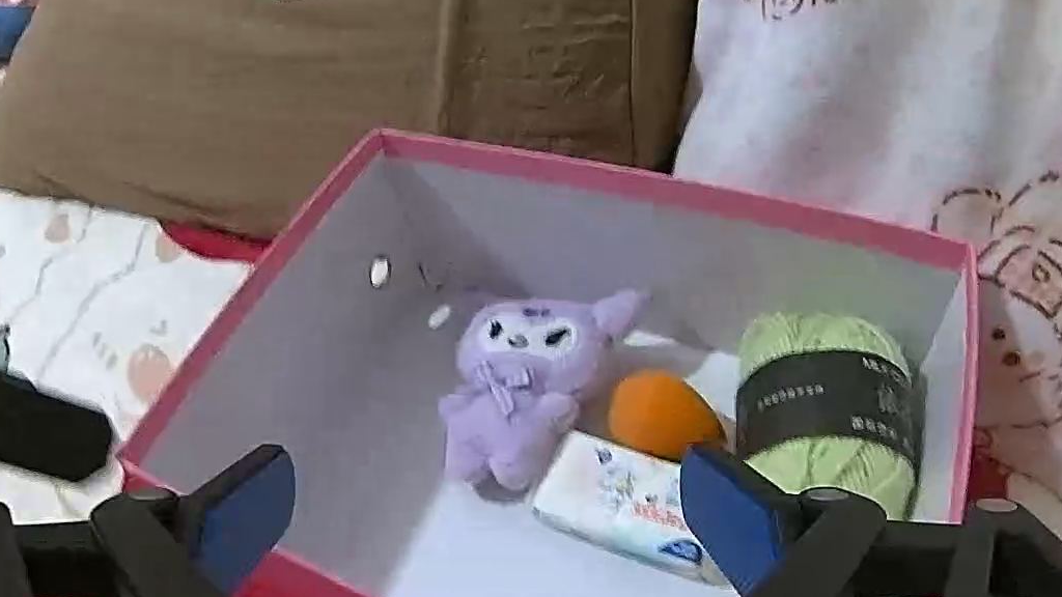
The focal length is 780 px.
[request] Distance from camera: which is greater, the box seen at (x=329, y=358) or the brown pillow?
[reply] The brown pillow is more distant.
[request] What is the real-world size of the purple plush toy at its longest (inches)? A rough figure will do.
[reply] About 4 in, I think.
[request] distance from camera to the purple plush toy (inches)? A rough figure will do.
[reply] About 14 in from the camera.
